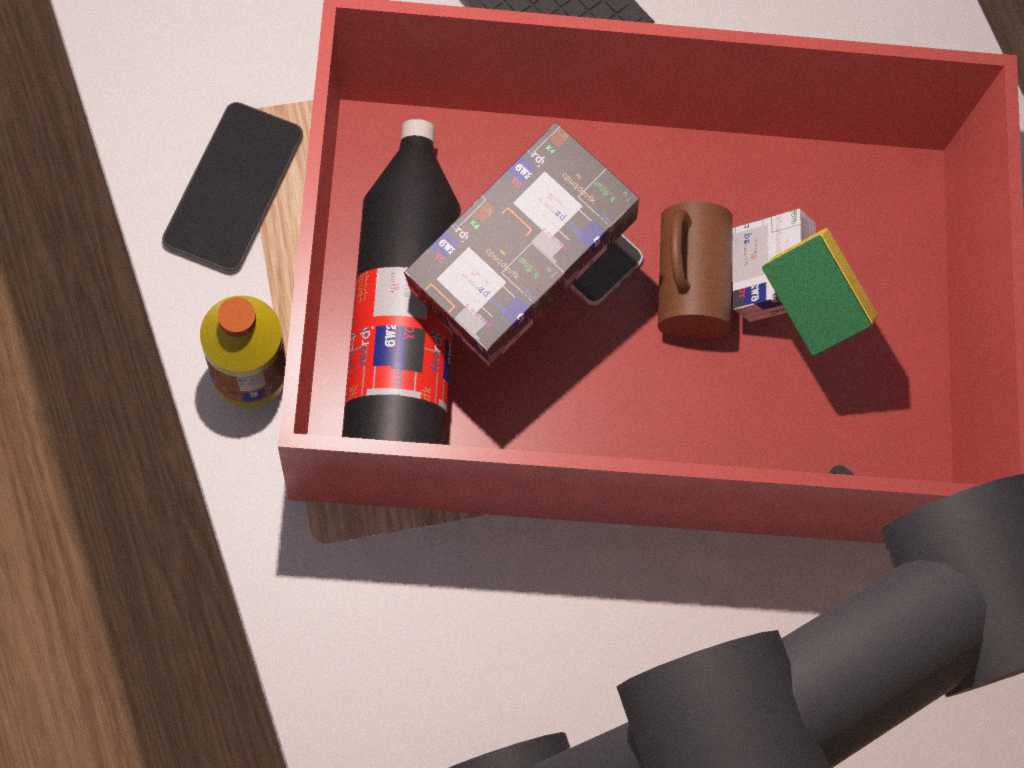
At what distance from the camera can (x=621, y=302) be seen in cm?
156.0

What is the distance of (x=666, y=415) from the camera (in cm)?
152.9

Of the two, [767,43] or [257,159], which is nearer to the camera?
[767,43]

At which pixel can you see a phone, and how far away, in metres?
(233,187), 1.559 metres

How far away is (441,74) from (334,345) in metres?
0.265

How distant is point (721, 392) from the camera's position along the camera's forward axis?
154.0 cm

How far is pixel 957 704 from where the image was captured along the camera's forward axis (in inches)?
57.88

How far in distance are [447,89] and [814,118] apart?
342 mm

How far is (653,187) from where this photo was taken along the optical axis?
159.8 cm

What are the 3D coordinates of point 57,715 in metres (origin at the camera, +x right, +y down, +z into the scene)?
(-0.619, 0.452, 2.323)

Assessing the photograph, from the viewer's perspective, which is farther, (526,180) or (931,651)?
(526,180)

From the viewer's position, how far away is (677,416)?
5.018ft

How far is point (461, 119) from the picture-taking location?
5.267 feet

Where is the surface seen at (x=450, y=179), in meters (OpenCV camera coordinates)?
(-0.057, -0.190, 1.585)

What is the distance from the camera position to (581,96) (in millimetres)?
1570

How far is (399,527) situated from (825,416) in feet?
1.303

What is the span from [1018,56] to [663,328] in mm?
1485

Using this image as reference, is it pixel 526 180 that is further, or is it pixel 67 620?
pixel 67 620

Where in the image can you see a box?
(522,243)
